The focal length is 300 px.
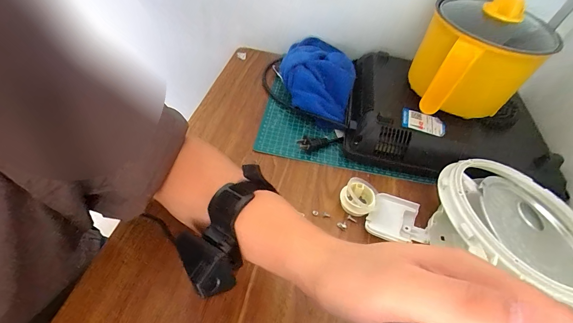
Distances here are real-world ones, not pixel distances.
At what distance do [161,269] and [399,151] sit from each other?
36.0 centimetres

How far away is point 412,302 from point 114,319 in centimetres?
29.8

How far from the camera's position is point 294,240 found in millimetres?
203

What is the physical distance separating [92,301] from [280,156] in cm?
28.6

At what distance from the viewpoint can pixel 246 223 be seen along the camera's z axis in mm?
239

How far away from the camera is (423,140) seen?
44.4 cm

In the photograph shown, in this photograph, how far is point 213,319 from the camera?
0.995 feet

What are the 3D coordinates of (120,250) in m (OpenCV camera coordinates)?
(-0.192, 0.102, 0.344)

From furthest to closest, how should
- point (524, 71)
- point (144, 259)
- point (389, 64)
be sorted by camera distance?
point (389, 64)
point (524, 71)
point (144, 259)

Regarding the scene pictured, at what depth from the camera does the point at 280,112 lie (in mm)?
532

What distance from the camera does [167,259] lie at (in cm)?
33.4

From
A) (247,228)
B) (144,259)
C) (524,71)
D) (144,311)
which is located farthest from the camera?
(524,71)

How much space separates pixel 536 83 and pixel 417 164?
319 millimetres

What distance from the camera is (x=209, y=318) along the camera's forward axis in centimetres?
30.4

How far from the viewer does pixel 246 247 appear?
0.24 m

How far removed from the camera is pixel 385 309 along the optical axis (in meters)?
0.14

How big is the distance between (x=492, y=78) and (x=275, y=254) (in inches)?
14.15

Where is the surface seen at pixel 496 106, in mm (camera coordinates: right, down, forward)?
(310, -82, 440)

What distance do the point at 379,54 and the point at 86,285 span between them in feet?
1.92

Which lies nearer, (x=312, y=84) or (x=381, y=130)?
(x=381, y=130)

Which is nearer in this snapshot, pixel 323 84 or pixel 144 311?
pixel 144 311

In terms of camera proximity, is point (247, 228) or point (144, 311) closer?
point (247, 228)

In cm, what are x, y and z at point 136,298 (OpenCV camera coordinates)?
(-15.8, 14.4, 31.3)
